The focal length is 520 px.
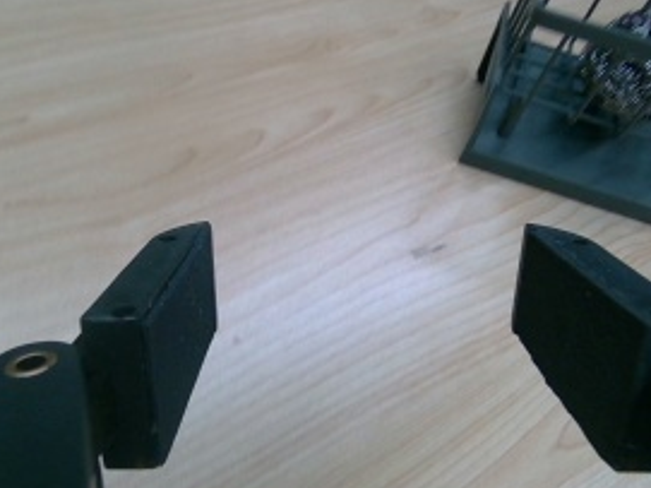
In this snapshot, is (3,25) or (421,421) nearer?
(421,421)

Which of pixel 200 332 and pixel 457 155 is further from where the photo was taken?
pixel 457 155

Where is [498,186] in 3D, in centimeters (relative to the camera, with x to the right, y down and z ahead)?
(10.4, -3.5, 31.4)

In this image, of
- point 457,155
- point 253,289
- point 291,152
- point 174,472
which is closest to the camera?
point 174,472

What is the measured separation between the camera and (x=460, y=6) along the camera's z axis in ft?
1.398

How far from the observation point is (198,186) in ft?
0.911

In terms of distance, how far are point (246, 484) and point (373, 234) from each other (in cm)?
13.7

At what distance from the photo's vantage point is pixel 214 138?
0.980 feet

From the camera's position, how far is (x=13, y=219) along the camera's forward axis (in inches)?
9.78

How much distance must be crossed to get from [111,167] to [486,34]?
30.2 centimetres

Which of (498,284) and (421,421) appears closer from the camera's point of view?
(421,421)

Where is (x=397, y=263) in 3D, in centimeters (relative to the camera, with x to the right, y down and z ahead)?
(3.7, 1.0, 27.2)

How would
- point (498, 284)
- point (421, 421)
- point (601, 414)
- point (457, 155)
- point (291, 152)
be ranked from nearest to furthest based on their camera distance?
point (601, 414) → point (421, 421) → point (498, 284) → point (291, 152) → point (457, 155)

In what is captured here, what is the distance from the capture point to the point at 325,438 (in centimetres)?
21.8

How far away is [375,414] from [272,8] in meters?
0.300

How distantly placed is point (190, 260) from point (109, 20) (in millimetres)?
325

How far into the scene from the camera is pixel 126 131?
291 mm

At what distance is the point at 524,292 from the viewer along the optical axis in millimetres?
99

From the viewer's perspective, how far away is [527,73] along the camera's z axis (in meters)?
0.333

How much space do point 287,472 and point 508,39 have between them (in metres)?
0.262

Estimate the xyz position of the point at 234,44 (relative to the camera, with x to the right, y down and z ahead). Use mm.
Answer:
(-63, -137, 351)

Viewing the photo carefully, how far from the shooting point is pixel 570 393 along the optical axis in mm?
85

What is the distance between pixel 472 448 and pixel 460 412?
0.015m
